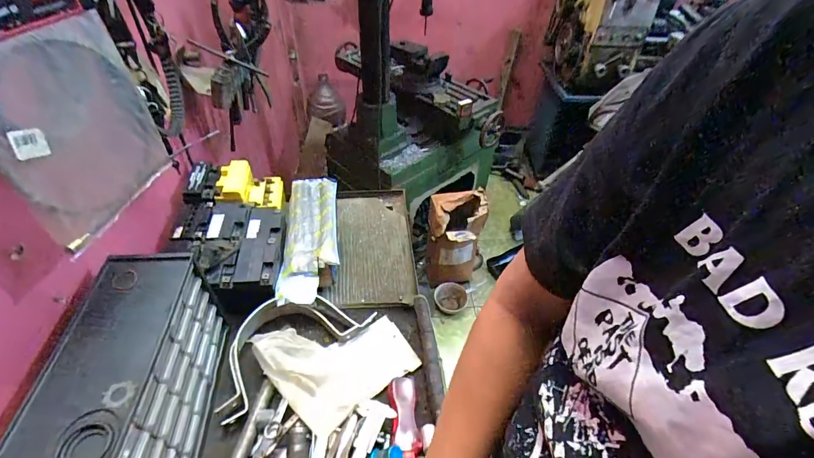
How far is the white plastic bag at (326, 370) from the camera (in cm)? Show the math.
Opposite edges: (281, 395), (387, 316)
Actual size ≈ 23.4 cm
Size in pixels = √((387 - 281)² + (395 - 316)²) = 132 px
Focal length ≈ 380 px
Depth = focal length · actual size / size in pixels = 380 · 23.4 / 132 = 67.4 cm
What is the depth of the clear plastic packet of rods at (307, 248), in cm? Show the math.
Opposite edges: (323, 178), (302, 304)
Actual size ≈ 28.0 cm
Size in pixels = √((323 - 302)² + (304 - 178)²) = 128 px
Depth = focal length · actual size / size in pixels = 380 · 28.0 / 128 = 83.1 cm
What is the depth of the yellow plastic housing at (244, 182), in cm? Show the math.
Opposite edges: (216, 181), (284, 193)
Actual size ≈ 16.1 cm
Size in pixels = √((284 - 216)² + (193 - 181)²) = 69 px
Depth = focal length · actual size / size in pixels = 380 · 16.1 / 69 = 88.7 cm
